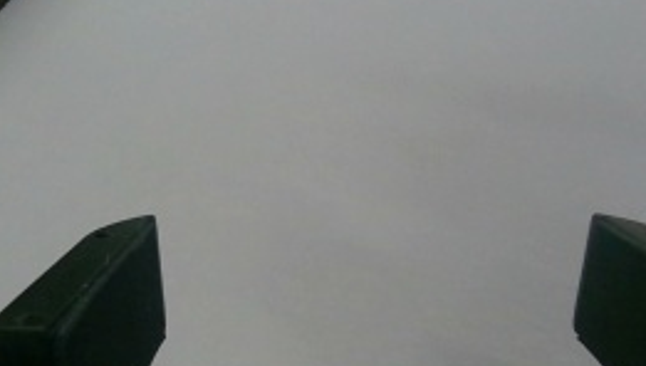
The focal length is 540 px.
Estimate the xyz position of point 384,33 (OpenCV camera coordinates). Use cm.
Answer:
(2.5, -6.2, 22.7)

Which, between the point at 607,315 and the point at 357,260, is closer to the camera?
the point at 607,315

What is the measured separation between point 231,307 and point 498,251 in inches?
3.46

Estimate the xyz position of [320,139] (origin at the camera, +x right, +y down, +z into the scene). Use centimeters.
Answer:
(-0.1, -1.6, 20.6)

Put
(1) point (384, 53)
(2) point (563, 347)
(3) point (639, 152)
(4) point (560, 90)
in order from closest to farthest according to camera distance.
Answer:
(2) point (563, 347) < (3) point (639, 152) < (4) point (560, 90) < (1) point (384, 53)

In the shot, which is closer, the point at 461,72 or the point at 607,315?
the point at 607,315

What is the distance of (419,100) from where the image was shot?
0.664ft

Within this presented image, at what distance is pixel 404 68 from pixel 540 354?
11.9cm

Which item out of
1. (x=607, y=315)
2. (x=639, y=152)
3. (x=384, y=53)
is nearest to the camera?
(x=607, y=315)

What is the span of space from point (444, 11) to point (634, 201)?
109 mm

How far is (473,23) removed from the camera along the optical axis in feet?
0.707

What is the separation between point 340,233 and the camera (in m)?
0.181

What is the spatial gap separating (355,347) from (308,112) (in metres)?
0.098

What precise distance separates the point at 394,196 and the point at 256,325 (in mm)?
63

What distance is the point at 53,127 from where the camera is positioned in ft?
0.861

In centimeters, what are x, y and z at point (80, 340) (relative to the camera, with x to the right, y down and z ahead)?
(-3.2, 2.1, 6.8)

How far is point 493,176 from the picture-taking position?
0.576 ft

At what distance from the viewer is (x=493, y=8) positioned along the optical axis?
0.710 feet

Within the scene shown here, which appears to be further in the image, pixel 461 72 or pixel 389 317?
pixel 461 72

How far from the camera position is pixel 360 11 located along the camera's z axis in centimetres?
24.0

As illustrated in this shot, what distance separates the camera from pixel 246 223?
0.639 ft

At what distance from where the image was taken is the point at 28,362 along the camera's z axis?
6.4 centimetres

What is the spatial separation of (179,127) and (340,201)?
0.088m
